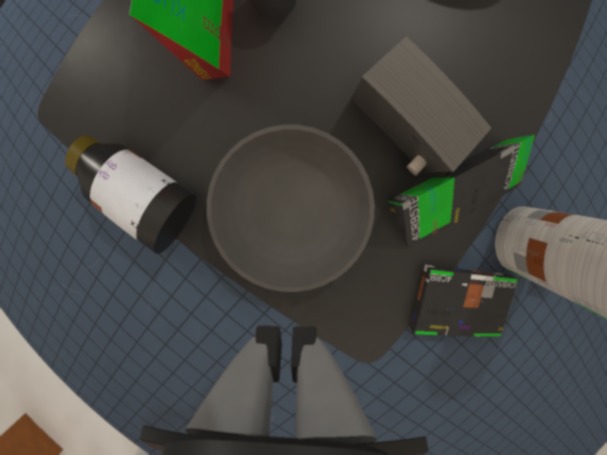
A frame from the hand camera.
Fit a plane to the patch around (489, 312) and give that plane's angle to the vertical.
Around 90 degrees.
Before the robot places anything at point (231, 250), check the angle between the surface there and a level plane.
Around 60 degrees.
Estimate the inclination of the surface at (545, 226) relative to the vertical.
Around 0 degrees.
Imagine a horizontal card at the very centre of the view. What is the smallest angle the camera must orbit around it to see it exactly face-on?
Around 8 degrees.
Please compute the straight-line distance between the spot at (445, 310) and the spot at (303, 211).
Around 12.8 centimeters.
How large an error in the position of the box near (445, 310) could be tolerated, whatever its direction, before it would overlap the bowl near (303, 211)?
Around 5.7 centimeters.
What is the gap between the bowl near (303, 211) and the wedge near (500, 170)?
Around 1.4 centimeters.
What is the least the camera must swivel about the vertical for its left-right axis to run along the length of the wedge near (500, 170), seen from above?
Around 27 degrees.
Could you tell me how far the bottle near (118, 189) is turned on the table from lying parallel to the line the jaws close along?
Around 34 degrees.
